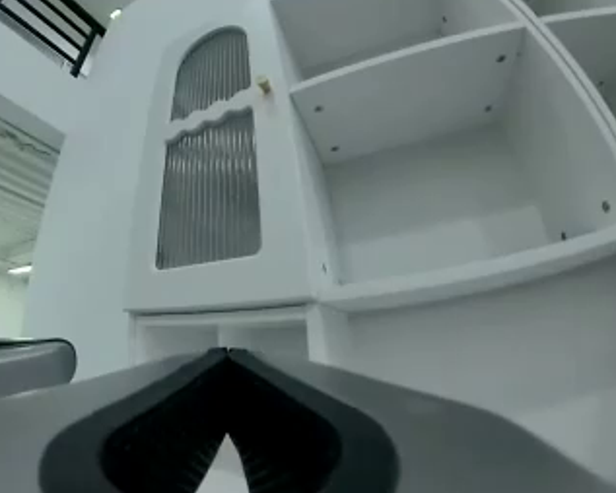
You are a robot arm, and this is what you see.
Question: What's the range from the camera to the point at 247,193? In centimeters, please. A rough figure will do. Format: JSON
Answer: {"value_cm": 38}

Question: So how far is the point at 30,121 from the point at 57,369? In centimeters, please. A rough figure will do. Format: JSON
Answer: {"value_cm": 186}

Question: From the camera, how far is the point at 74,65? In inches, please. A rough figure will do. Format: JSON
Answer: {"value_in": 57}

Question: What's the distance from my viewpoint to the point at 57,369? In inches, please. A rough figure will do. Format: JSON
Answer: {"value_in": 4}

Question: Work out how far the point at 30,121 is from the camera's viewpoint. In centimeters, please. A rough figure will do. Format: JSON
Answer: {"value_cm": 106}

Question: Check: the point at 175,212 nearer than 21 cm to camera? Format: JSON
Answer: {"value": false}

